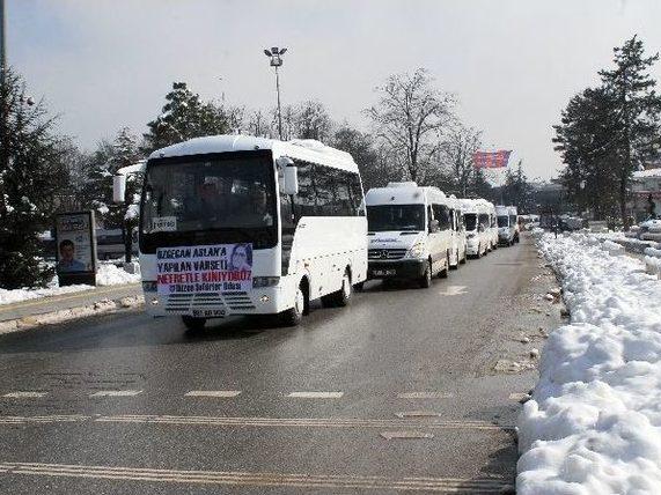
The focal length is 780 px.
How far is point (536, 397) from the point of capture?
6.11 metres

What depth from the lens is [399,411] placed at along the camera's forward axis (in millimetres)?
6897

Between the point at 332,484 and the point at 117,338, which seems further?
the point at 117,338

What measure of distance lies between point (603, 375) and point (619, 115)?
59848mm

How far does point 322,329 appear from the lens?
12.8m

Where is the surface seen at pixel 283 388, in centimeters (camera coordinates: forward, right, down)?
(812, -49, 146)

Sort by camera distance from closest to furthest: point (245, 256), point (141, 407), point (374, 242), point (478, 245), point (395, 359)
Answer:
point (141, 407), point (395, 359), point (245, 256), point (374, 242), point (478, 245)

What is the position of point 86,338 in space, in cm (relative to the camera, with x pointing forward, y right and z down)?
(1308, -409, 152)

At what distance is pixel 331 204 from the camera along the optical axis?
15500 mm

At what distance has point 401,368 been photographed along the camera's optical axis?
9.00 meters

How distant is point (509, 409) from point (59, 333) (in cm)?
965

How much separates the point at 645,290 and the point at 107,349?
27.6 feet

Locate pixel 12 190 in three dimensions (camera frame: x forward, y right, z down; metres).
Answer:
(21.93, -8.94, -1.61)

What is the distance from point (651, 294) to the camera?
11.8m

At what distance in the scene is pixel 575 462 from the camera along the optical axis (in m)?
4.10

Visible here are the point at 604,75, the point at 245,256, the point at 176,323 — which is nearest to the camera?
the point at 245,256

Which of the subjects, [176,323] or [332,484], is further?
[176,323]

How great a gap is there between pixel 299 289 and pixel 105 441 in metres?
7.41

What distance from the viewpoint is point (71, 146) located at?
25018 mm

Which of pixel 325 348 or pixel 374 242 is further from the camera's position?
pixel 374 242

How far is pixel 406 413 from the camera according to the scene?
22.3ft

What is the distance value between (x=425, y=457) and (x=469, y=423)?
3.43 ft

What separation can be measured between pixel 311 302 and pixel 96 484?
41.5ft
